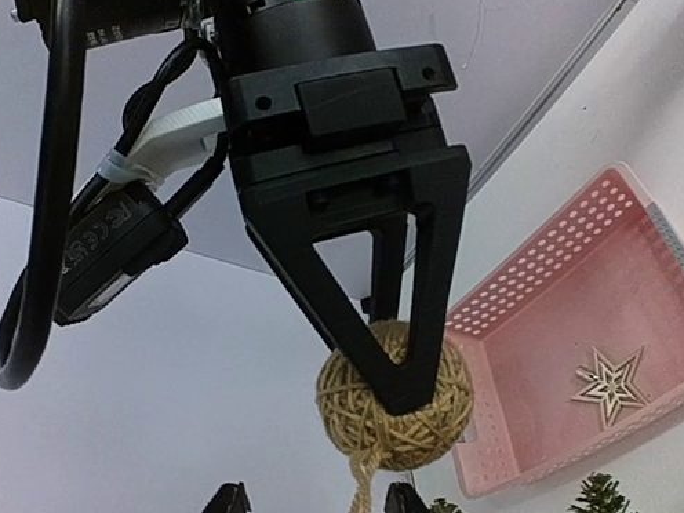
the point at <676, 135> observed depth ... 0.39 metres
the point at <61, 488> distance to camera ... 0.39 metres
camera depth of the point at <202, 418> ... 0.54 metres
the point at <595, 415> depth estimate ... 0.40 metres
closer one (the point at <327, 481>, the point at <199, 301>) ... the point at <327, 481>
